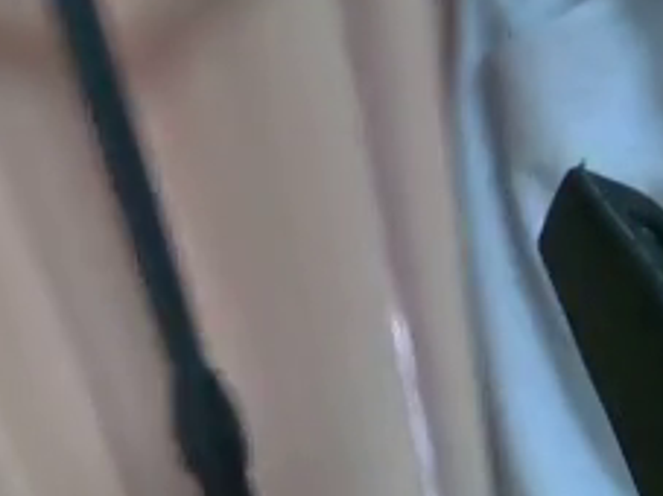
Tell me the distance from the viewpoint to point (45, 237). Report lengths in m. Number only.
0.532
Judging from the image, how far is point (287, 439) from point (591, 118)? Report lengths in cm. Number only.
31.5
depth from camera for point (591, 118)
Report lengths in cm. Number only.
55.2
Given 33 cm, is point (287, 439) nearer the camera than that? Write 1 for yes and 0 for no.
0
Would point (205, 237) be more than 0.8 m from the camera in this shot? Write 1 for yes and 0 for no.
0
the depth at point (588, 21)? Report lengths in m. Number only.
0.532
